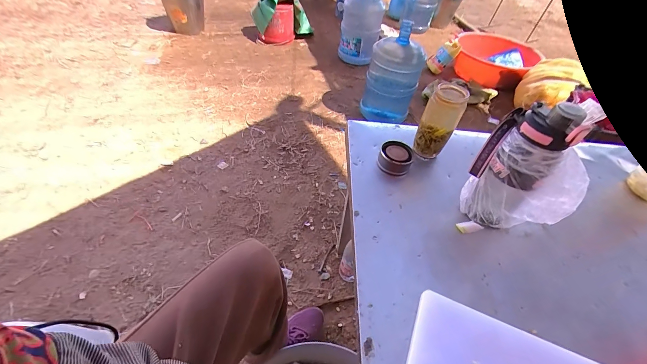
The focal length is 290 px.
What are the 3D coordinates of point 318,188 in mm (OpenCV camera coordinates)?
(-19, 25, 1239)

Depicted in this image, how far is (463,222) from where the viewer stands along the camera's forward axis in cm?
52.8

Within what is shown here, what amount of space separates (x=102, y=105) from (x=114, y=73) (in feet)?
1.176

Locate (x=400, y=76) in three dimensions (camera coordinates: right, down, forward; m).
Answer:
(0.382, -0.524, 1.460)

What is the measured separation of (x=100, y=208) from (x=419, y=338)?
3.814 feet

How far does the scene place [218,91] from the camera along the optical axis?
173.5 centimetres

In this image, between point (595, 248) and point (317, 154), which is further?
point (317, 154)

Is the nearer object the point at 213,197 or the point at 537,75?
the point at 213,197

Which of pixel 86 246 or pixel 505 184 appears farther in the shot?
pixel 86 246

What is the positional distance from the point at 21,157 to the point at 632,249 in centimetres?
194.7

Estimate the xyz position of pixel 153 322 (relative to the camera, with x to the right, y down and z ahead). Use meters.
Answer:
(-0.250, 0.205, 0.431)

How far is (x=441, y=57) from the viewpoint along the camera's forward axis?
85.52 inches

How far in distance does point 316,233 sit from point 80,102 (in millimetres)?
1458

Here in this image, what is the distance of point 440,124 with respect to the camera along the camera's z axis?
593 millimetres

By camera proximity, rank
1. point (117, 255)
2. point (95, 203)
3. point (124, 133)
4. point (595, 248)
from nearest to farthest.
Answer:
point (595, 248) < point (117, 255) < point (95, 203) < point (124, 133)

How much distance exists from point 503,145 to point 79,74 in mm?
2232

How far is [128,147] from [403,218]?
1311 mm

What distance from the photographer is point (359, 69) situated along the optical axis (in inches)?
81.03

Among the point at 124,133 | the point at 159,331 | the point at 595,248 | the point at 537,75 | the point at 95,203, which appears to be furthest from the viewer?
the point at 537,75

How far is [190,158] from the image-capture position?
1.274 meters

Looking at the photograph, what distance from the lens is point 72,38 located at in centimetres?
199.6

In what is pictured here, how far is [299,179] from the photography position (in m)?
1.262

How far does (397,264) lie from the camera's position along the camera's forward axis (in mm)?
455
